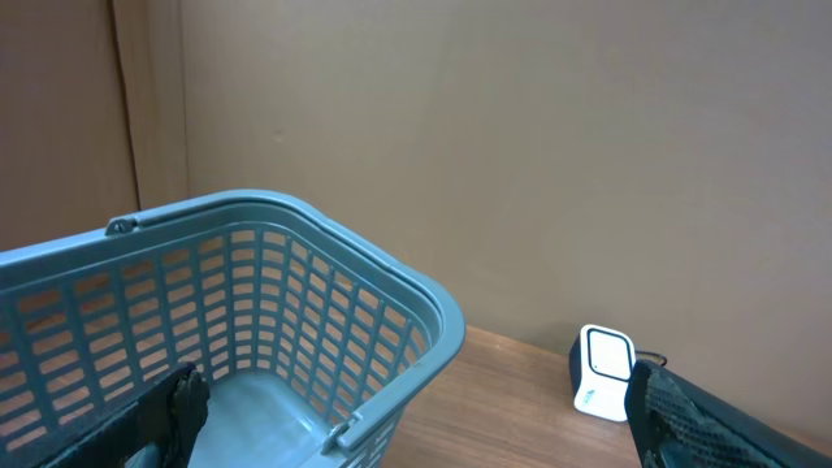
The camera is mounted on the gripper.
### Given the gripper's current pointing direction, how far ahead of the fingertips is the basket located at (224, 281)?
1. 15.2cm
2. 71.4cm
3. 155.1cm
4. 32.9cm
4

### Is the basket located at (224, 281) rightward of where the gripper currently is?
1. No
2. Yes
1

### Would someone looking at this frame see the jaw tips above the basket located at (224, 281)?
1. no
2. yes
1

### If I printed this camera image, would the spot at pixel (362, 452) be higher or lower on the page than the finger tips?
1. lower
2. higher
1

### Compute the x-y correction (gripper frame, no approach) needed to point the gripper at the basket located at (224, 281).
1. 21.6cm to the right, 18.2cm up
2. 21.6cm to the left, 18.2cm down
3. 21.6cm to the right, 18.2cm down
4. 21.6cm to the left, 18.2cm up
2

